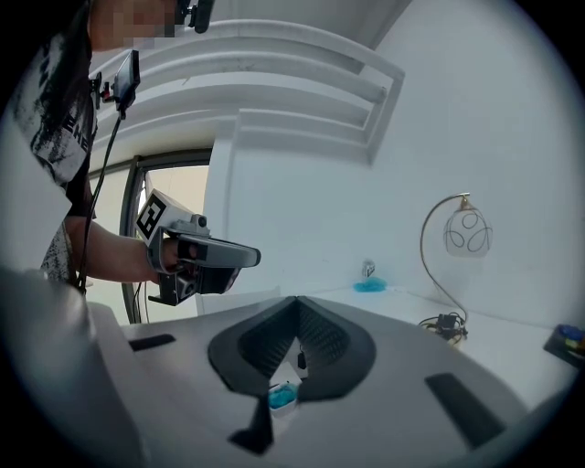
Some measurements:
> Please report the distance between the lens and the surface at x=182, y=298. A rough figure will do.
15 cm from the camera.
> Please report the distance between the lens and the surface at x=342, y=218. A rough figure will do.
79 cm from the camera.
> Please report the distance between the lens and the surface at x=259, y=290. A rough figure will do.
58 cm from the camera.
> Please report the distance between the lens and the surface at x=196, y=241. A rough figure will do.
15 cm from the camera.
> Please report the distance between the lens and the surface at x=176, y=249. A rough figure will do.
15 cm from the camera.
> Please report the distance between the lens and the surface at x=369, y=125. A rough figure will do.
79 cm from the camera.
